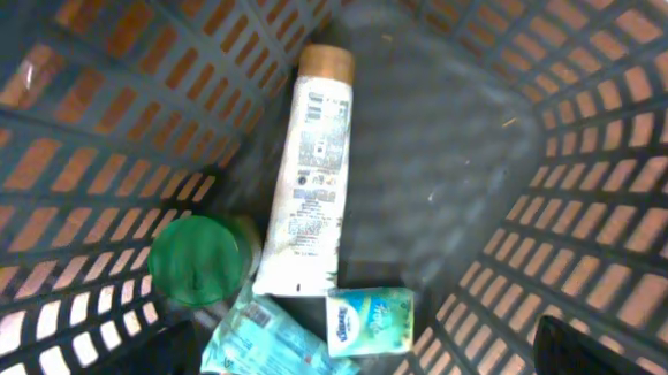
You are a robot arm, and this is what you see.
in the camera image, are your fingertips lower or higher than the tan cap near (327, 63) Lower
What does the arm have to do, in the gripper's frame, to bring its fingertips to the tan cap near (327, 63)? Left 3.4 cm, up 4.4 cm, forward 25.5 cm
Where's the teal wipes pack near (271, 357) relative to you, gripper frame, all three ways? Left 8.1 cm, down 17.4 cm, forward 15.1 cm
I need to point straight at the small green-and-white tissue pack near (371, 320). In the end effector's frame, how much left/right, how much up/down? Right 0.2 cm, down 15.4 cm
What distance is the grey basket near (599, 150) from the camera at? 26.6 cm
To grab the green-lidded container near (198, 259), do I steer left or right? Left
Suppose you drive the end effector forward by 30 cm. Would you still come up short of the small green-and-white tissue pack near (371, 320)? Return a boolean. False
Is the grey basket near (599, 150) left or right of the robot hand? Right
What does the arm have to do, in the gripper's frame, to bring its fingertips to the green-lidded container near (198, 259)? Left 12.0 cm, down 7.6 cm, forward 14.9 cm
